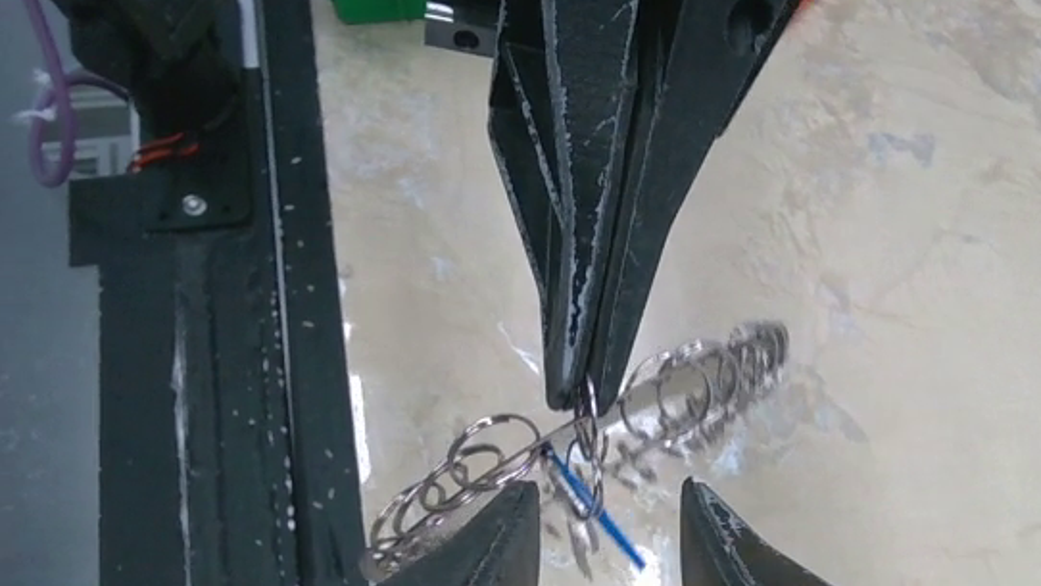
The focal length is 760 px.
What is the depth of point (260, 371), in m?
0.488
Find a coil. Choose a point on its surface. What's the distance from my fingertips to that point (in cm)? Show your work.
Where the fingertips would meet: pixel (607, 496), depth ≈ 14.9 cm
Coil: pixel (682, 398), depth ≈ 51.6 cm
Ahead = object depth − fingertip depth = 51.6 − 14.9 = 36.7 cm
Right of the fingertips ≈ 4.8 cm
Down from the fingertips ≈ -2.3 cm
Distance = √(ahead² + right² + down²) = √(36.7² + 4.8² + (-2.3)²) = 37.1 cm
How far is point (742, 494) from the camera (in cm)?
50.1
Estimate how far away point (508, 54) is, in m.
0.164
